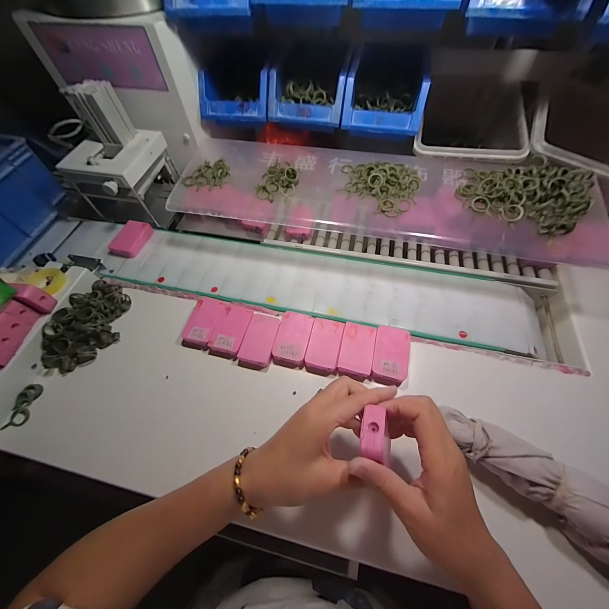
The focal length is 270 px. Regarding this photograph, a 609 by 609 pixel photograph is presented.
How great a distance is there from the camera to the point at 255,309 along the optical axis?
0.412 meters

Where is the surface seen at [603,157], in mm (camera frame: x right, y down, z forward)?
(504, -247, 453)

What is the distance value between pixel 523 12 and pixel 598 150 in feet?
1.013

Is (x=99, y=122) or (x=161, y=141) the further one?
(x=161, y=141)

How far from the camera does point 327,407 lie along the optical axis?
235mm

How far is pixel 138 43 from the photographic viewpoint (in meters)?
0.396

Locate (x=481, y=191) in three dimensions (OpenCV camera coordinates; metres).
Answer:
(0.244, -0.156, 0.369)

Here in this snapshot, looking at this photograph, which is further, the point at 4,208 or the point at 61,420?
the point at 4,208

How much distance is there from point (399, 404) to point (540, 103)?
0.515 metres

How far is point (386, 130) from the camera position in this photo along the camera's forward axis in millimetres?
426

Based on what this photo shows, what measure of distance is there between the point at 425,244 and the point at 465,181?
0.111 metres

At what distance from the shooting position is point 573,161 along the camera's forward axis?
1.269 feet

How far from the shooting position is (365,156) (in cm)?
44.1

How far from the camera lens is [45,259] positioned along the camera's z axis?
0.440 metres

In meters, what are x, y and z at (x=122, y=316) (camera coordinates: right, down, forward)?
(-0.286, 0.018, 0.422)

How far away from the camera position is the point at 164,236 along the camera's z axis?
1.621ft

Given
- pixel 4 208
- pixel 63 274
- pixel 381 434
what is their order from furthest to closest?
pixel 4 208
pixel 63 274
pixel 381 434

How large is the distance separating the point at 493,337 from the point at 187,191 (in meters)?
0.501

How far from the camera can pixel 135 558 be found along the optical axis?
23.1 centimetres

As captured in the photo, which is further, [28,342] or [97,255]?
[97,255]

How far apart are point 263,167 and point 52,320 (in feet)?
1.257

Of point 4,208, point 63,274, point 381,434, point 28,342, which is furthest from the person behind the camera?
point 4,208

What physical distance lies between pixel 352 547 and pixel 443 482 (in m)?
0.151
